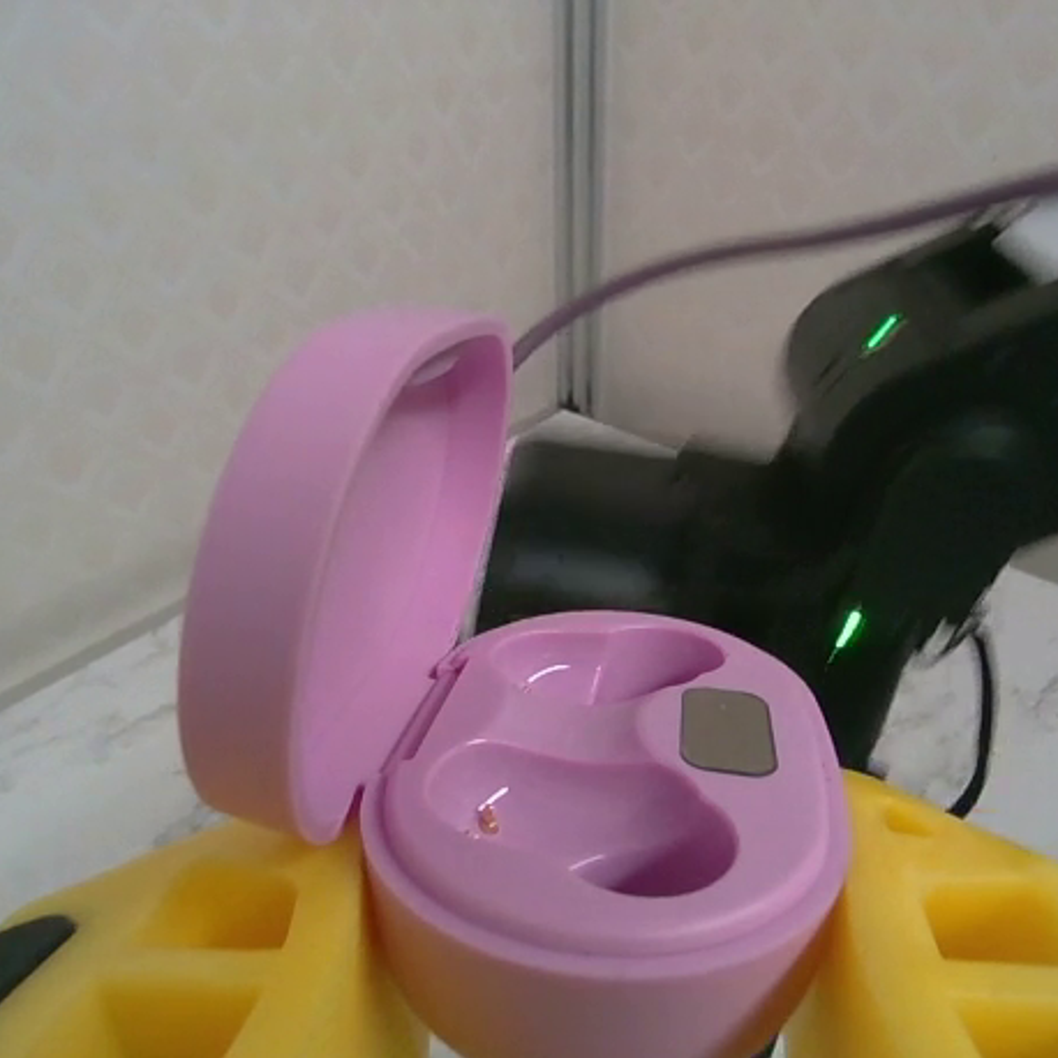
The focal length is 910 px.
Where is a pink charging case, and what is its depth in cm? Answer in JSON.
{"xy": [594, 798], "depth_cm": 7.9}
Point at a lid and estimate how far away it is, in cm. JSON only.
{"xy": [282, 567], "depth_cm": 6.0}
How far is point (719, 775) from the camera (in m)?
0.079
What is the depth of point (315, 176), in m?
0.637
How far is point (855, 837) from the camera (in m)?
0.078
